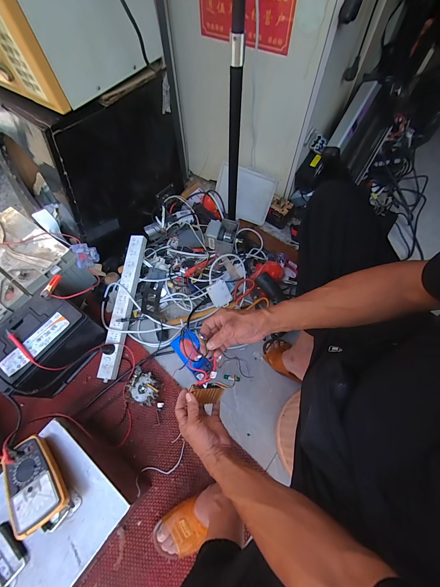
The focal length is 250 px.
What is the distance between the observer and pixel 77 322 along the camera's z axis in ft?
2.251

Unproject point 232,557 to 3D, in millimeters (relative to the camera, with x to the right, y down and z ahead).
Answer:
(21, 427, 410)

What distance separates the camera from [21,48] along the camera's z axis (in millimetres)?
464

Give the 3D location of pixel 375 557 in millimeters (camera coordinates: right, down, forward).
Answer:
(163, 275, 264)

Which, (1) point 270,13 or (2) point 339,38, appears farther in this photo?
(1) point 270,13

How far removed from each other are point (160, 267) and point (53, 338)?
400 mm

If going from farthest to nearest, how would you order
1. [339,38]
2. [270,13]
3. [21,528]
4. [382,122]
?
[382,122] → [270,13] → [339,38] → [21,528]

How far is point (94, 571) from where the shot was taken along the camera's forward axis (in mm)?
599

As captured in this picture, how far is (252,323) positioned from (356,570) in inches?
13.23

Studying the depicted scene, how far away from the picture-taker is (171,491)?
0.669 metres

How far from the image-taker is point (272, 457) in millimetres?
700

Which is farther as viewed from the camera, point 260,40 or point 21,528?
point 260,40

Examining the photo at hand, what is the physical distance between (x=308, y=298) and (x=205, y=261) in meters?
0.486

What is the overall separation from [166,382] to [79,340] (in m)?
0.295

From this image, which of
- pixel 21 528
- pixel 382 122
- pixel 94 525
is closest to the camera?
pixel 21 528

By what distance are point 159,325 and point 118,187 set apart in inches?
24.24

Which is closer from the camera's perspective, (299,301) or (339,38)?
(299,301)

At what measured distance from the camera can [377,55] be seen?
3.543 feet

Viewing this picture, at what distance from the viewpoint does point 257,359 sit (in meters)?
0.819

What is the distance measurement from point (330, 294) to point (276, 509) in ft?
1.088

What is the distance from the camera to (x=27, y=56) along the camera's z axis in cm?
47.5

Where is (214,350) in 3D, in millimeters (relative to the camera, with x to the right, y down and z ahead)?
(-10, 120, 539)

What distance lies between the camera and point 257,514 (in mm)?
350
